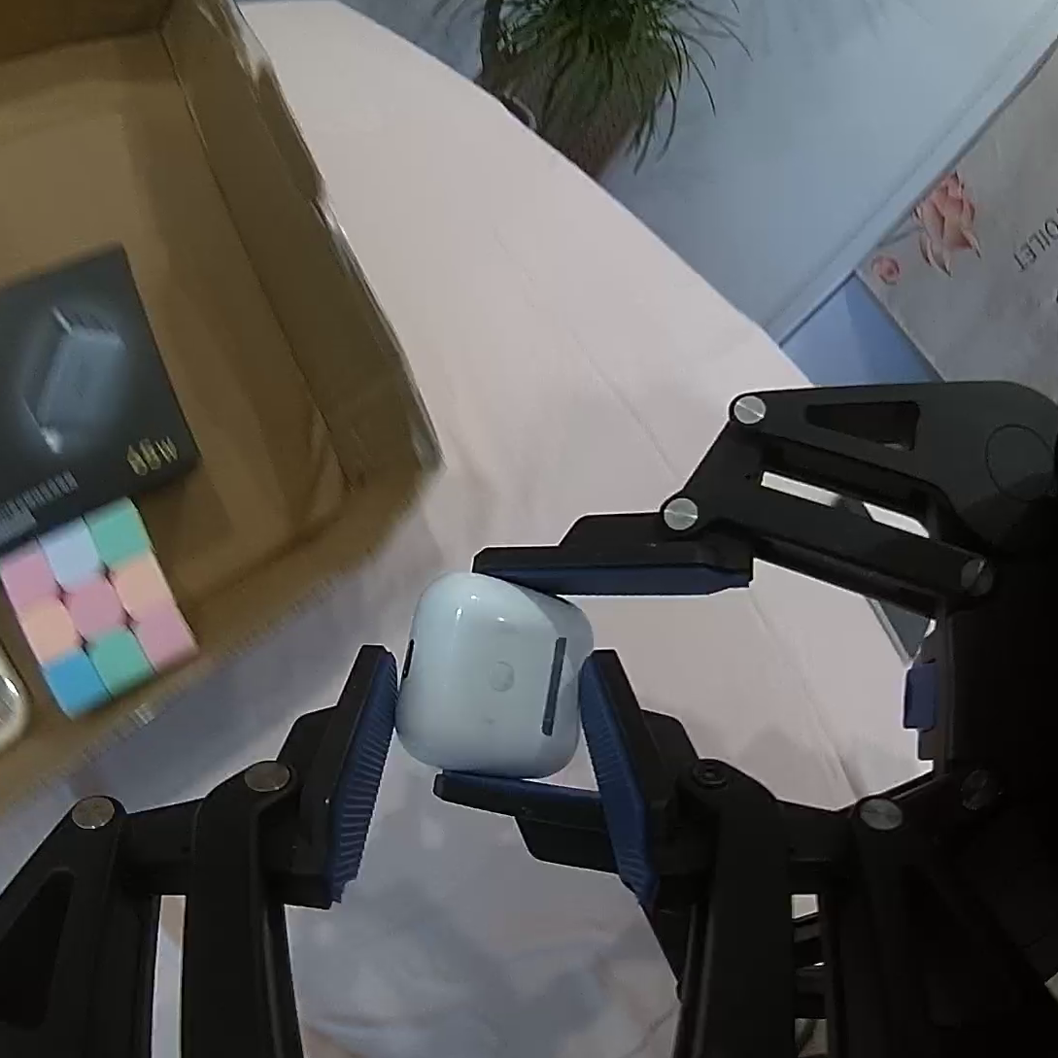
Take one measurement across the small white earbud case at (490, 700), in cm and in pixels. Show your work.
Actual span ≈ 4.1 cm
Edge pixels: (481, 772), (507, 582)
Apparent span = √((507 − 481)² + (772 − 582)²) = 192 px
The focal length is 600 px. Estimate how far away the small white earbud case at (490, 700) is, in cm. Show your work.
Depth = focal length × actual span / apparent span = 600 × 4.1 / 192 = 12.8 cm
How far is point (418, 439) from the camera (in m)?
0.246
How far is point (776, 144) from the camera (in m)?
1.254
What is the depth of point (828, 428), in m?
0.114
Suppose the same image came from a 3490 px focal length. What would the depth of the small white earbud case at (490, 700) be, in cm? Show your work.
Depth = focal length × actual span / apparent span = 3490 × 4.1 / 192 = 74.5 cm
